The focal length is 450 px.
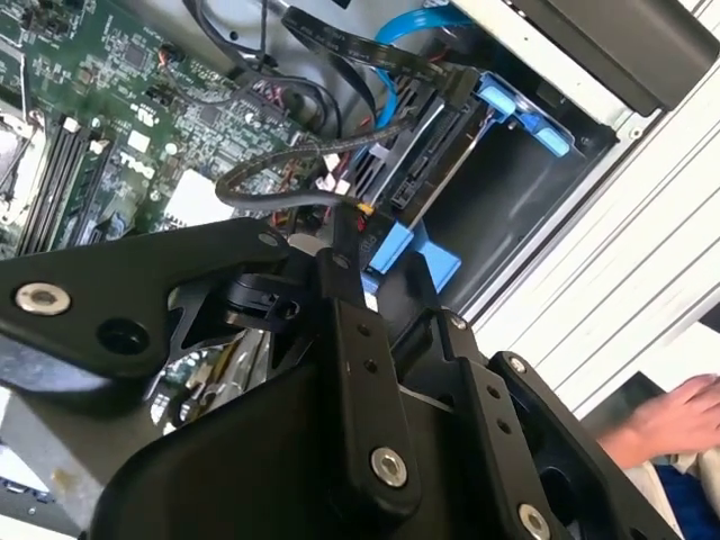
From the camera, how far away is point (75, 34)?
0.30 metres

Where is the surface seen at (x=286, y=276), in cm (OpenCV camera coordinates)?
(-1.8, 0.2, 11.0)

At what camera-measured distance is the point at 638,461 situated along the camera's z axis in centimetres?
61.9

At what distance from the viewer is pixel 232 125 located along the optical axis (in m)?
0.32

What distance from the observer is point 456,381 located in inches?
3.90

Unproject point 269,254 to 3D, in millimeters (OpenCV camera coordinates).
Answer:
(-21, -3, 106)

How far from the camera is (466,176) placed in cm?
31.7

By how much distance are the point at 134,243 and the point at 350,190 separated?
207 millimetres

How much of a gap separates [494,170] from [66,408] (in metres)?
0.27

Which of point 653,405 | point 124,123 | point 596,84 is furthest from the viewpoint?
point 653,405

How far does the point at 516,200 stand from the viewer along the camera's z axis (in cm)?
24.2

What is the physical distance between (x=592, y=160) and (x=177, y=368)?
37.6 cm

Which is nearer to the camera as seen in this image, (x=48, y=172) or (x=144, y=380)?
(x=144, y=380)

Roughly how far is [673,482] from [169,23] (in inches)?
34.89

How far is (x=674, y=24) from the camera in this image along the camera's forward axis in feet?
0.54

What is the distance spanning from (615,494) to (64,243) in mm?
389

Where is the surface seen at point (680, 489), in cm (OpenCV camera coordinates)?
(49.5, 34.1, 67.9)

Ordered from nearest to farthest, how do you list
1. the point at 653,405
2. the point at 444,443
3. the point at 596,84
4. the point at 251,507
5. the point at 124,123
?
the point at 251,507
the point at 444,443
the point at 596,84
the point at 124,123
the point at 653,405

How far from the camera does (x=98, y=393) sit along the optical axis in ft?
0.22

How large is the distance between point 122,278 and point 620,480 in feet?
0.34

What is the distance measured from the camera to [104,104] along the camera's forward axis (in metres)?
0.32

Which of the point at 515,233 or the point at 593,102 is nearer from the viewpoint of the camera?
the point at 593,102

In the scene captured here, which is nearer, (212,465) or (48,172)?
(212,465)
